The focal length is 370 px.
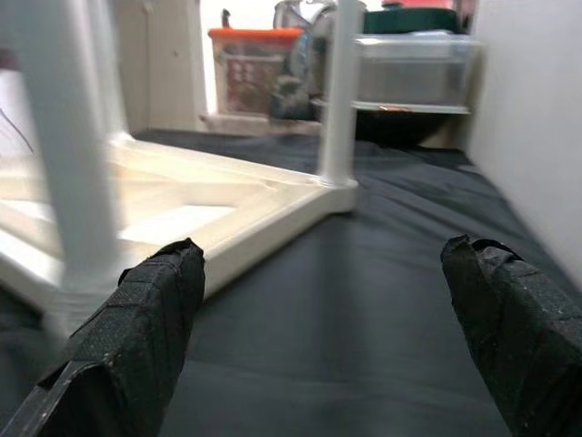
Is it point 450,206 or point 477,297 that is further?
point 450,206

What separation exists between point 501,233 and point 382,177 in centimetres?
19.8

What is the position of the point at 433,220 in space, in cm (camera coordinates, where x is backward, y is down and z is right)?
(-41.3, 0.6, 16.1)

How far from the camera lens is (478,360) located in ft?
0.278

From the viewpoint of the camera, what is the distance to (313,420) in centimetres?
17.6

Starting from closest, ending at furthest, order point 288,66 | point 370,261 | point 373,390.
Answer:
point 373,390 < point 370,261 < point 288,66

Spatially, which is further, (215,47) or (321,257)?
(215,47)

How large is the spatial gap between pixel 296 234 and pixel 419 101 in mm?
572

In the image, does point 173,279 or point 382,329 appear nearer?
point 173,279

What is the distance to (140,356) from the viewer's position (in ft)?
0.218

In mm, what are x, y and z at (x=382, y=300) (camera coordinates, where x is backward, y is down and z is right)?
(-267, 63, 67)

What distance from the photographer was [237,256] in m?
0.298

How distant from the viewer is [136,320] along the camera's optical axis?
0.067 metres

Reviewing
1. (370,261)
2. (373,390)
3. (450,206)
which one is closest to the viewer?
(373,390)

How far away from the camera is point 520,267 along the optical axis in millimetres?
79

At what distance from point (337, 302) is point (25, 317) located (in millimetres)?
213

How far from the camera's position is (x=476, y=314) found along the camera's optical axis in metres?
0.085

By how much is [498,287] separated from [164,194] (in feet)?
1.255

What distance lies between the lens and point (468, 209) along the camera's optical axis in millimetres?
444

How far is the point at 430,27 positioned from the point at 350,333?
0.799 m

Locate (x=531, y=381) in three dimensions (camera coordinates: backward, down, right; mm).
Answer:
(-69, 31, 46)

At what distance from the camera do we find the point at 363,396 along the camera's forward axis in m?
0.189

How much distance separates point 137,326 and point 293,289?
21.4cm
